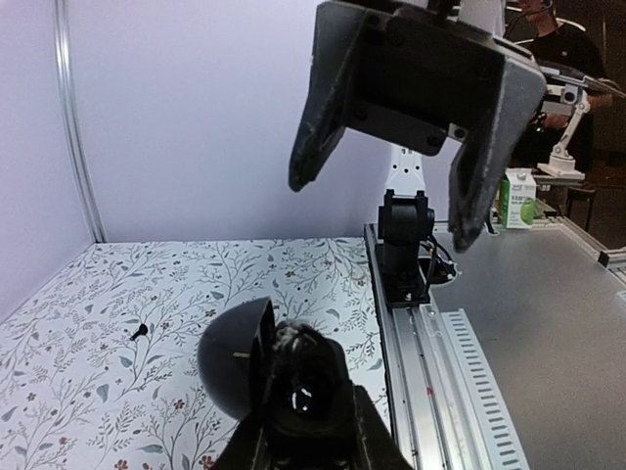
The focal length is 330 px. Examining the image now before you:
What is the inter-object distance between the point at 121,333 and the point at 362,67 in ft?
1.649

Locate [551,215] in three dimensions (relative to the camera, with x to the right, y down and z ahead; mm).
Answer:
(658, -40, 749)

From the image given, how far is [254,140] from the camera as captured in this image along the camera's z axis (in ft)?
2.308

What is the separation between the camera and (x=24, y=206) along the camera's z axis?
560mm

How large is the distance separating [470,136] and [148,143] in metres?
0.765

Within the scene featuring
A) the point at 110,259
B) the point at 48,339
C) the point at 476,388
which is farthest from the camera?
the point at 110,259

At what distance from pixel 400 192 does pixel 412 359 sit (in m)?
0.240

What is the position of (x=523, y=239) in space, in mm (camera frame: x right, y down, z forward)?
(478, 20, 643)

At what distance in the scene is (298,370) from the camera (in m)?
0.078

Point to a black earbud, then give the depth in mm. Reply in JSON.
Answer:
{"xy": [140, 331], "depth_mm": 448}

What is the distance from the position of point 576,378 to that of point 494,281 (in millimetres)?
239

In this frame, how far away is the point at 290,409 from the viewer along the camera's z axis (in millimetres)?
71

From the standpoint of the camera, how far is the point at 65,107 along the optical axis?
666mm

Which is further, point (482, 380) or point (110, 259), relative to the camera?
point (110, 259)

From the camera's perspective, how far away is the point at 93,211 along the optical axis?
2.596ft

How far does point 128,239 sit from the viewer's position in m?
0.832

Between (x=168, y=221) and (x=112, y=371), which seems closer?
(x=112, y=371)

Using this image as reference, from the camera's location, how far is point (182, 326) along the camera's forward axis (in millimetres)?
468
